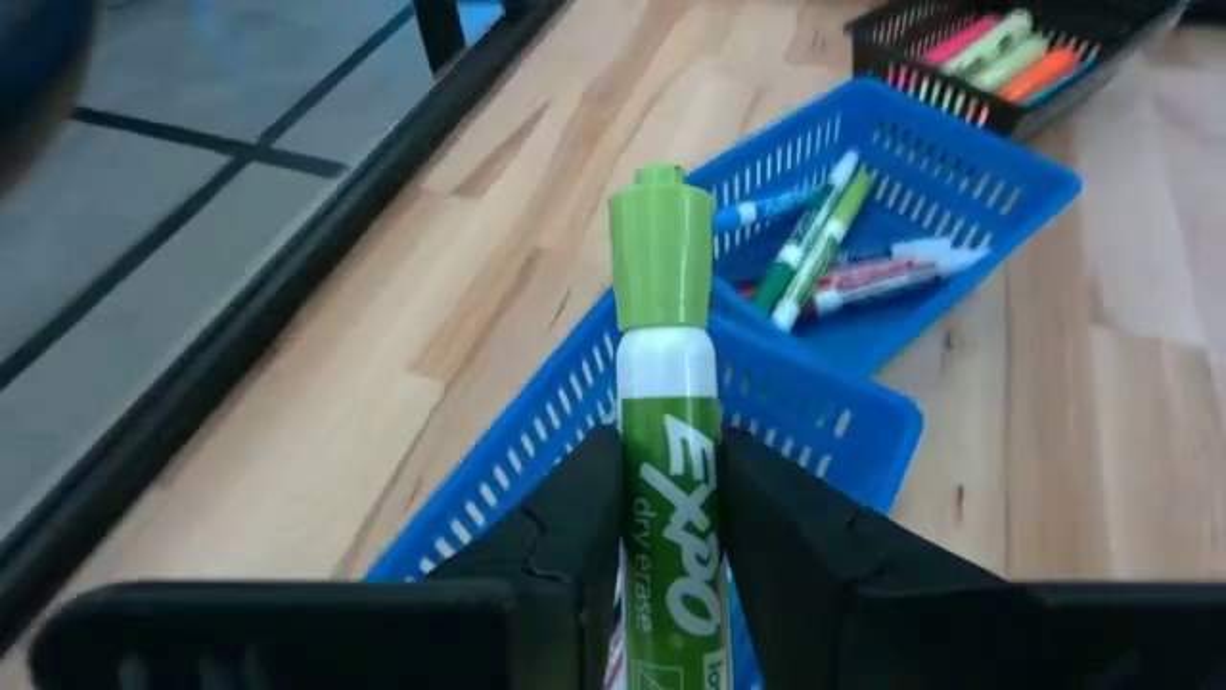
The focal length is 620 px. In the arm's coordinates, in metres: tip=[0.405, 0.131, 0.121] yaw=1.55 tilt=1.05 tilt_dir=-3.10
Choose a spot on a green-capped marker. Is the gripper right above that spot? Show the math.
Green-capped marker: at (661, 386)
Going straight down, the gripper lands at: (674, 459)
Gap right in the image ≈ -0.001 m
Gap up in the image ≈ 0.002 m
Image right, in the arm's axes = (cos(yaw), sin(yaw)) = (cos(1.55), sin(1.55)) = (0.021, 1.000)
Image up, in the arm's axes = (-sin(yaw), cos(yaw)) = (-1.000, 0.021)
Move = gap right × image right + gap up × image up = -0.001 × (0.021, 1.000) + 0.002 × (-1.000, 0.021) = (-0.002, -0.001) m
Goal = tip + move = (0.405, 0.131) + (-0.002, -0.001) = (0.403, 0.130) m
Distance to move = √((-0.002)² + (-0.001)²) = 0.002 m
Lined up (within 0.02 m)? 0.002 < 0.02, so yes
